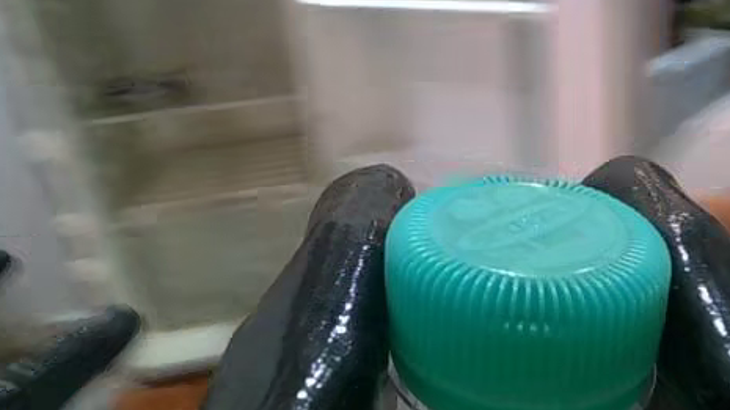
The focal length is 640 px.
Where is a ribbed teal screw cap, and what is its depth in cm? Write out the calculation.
Position in the image: (526, 283)
Opposite edges: (390, 307), (664, 307)
Span in pixels = 664 − 390 = 274 px
Real span ≈ 2.8 cm
Distance from the camera = focal length × real span / span in pixels = 640 × 2.8 / 274 = 6.5 cm
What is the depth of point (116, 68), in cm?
87.2
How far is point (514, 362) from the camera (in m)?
0.061
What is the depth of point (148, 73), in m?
0.878
